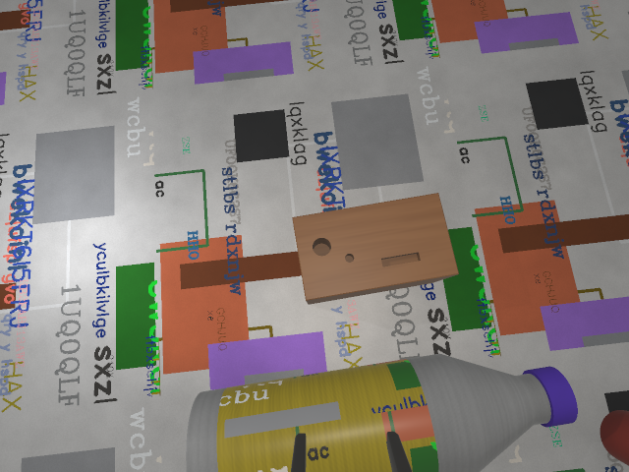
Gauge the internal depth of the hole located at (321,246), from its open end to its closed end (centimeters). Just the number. 1.7
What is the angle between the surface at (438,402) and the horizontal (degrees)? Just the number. 24
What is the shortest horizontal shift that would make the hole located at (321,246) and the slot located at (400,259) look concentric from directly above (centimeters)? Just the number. 4.4
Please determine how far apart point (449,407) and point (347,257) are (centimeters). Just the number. 9.2
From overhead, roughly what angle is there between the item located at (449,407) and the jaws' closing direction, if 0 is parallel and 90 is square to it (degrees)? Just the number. 8
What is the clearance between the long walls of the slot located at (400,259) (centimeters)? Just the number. 0.5
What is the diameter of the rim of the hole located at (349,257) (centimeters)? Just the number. 0.5
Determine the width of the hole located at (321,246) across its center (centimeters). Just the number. 1.0
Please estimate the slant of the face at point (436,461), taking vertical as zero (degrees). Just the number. 64
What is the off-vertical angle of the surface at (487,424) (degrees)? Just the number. 65
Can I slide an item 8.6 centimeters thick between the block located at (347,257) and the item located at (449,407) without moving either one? nope
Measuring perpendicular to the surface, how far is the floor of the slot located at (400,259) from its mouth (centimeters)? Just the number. 0.5
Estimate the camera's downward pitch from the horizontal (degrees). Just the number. 78
